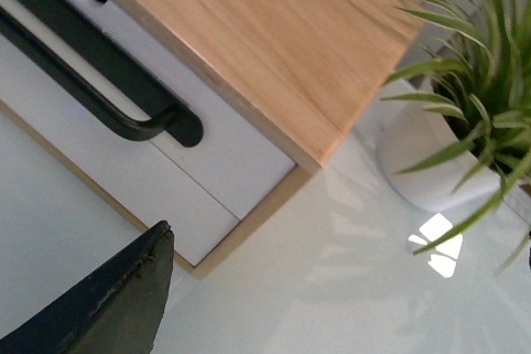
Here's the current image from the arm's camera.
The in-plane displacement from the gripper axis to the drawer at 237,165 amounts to 5.8 centimeters to the left and 7.7 centimeters down.
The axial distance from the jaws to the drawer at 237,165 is 15.0 centimeters.
